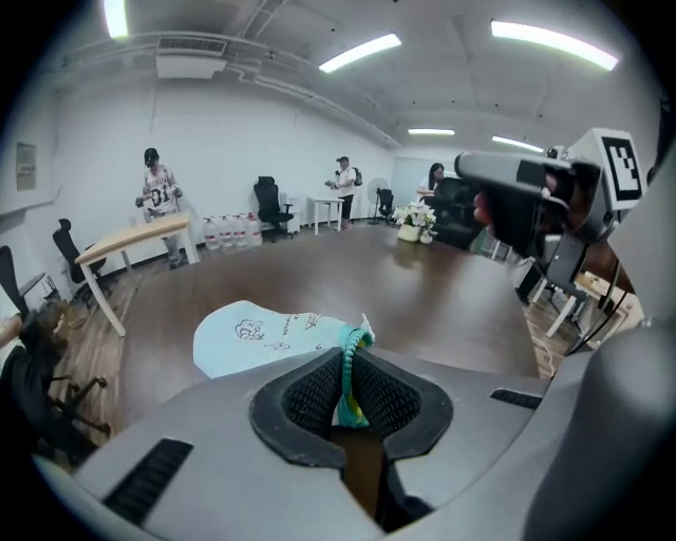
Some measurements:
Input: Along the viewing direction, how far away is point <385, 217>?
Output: 553.2 cm from the camera.
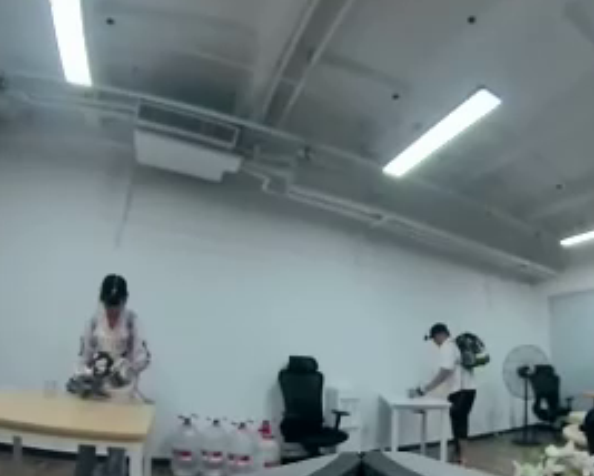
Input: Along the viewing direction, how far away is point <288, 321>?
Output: 359.2 cm from the camera.
